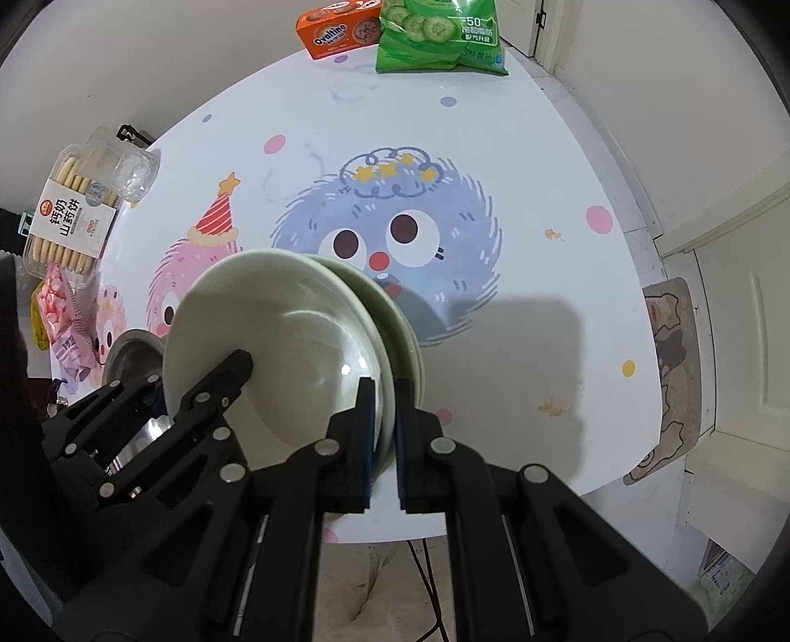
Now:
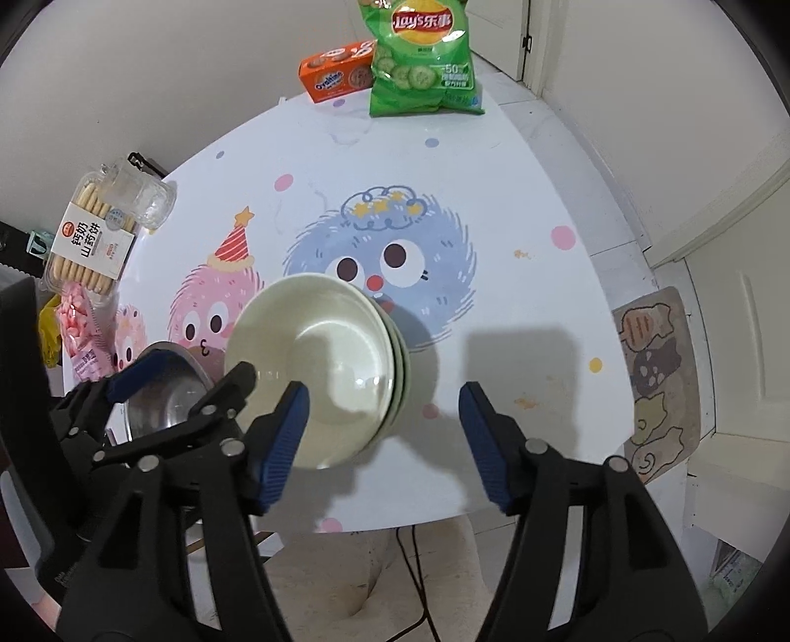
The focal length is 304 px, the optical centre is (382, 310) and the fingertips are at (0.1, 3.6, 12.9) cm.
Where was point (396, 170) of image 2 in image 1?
[407, 131]
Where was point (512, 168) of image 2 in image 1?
[542, 136]
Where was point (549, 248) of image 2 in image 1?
[584, 229]
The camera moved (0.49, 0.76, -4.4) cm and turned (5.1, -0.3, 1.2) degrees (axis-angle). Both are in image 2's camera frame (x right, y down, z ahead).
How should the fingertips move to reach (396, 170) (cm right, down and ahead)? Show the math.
Same point in image 1: (407, 131)
Lens distortion: too large to triangulate
Depth: about 28.0 cm
Right of the camera: about 1.4 cm
Down from the camera: about -14.0 cm
Offset = (right, down, depth) - fingertips = (1.4, -14.0, 28.0) - (0.1, 3.6, 12.9) = (1.3, -17.6, 15.1) cm
Would the fingertips close on that exact spot? no
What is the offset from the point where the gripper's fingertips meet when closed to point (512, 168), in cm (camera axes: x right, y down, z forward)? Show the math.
Same point in image 1: (542, 136)
Lens distortion: too large to triangulate
Depth: about 25.4 cm
Right of the camera: about 12.7 cm
Down from the camera: about -13.9 cm
Offset = (right, down, depth) - fingertips = (12.7, -13.9, 25.4) - (0.1, 3.6, 12.9) = (12.6, -17.5, 12.5) cm
Would the fingertips close on that exact spot? no
